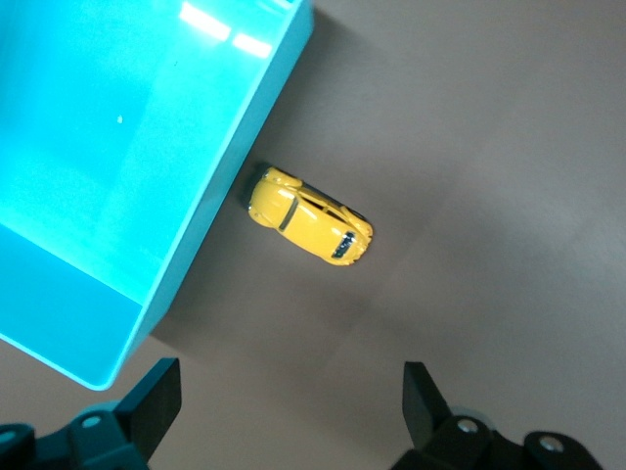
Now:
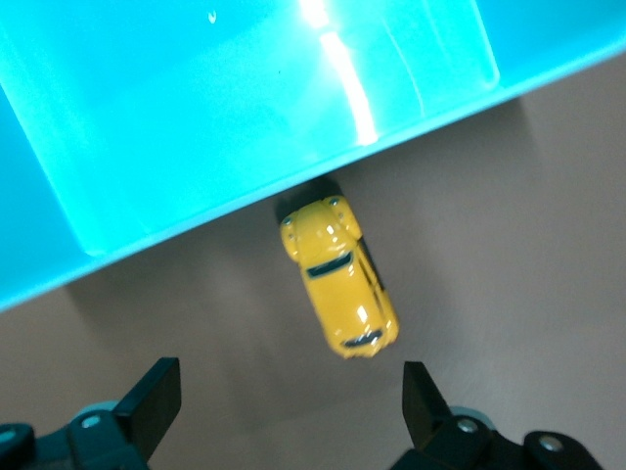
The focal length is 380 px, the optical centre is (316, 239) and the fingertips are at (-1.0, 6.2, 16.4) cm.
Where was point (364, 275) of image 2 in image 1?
[313, 205]
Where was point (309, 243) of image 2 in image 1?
[269, 210]
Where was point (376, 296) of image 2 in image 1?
[332, 213]
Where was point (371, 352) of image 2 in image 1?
[361, 249]
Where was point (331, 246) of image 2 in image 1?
[283, 203]
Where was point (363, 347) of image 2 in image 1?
[349, 248]
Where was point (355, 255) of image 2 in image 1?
[299, 198]
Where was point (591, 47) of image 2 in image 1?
out of view
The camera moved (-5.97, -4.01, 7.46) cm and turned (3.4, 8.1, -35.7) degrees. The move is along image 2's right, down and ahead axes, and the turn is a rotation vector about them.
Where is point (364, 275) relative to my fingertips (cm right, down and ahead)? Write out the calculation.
Match in image 1: (313, 205)
Lens distortion: small
Corrected for the turn = (313, 205) rotated by (-3.4, -8.1, 35.7) degrees = (276, 214)
Parallax in x = 276 - 364 = -88 px
Pixels from centre = 276 - 316 = -40 px
Depth = (focal length · move right - pixels from centre · move ahead) / parallax = (380 · (-5.97) - (-40) · 7.46) / (-88) = (-2268.6 - (-298.4)) / (-88) = -1970.2 / (-88) = 22.4 cm
Right of the camera = (x - centre x) · depth / focal length = (364 - 316) · 22.4 / 380 = 2.8 cm
Down from the camera = (y - centre y) · depth / focal length = (275 - 239) · 22.4 / 380 = 2.1 cm
Offset = (right, down, depth) - fingertips = (2.8, 2.1, 22.4) - (-1.0, 6.2, 16.4) = (3.8, -4.1, 6.0) cm
Between the fingers? no
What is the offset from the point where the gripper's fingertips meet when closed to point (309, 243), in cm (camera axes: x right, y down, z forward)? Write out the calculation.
Match in image 1: (269, 210)
Lens distortion: small
Corrected for the turn = (269, 210) rotated by (-3.4, -8.1, 35.7) degrees = (237, 192)
Parallax in x = 237 - 309 = -72 px
Pixels from centre = 237 - 316 = -79 px
Depth = (focal length · move right - pixels from centre · move ahead) / parallax = (380 · (-5.97) - (-79) · 7.46) / (-72) = (-2268.6 - (-589.34)) / (-72) = -1679.26 / (-72) = 23.3 cm
Right of the camera = (x - centre x) · depth / focal length = (309 - 316) · 23.3 / 380 = -0.4 cm
Down from the camera = (y - centre y) · depth / focal length = (243 - 239) · 23.3 / 380 = 0.2 cm
Offset = (right, down, depth) - fingertips = (-0.4, 0.2, 23.3) - (-1.0, 6.2, 16.4) = (0.6, -6.0, 6.9) cm
Between the fingers? no
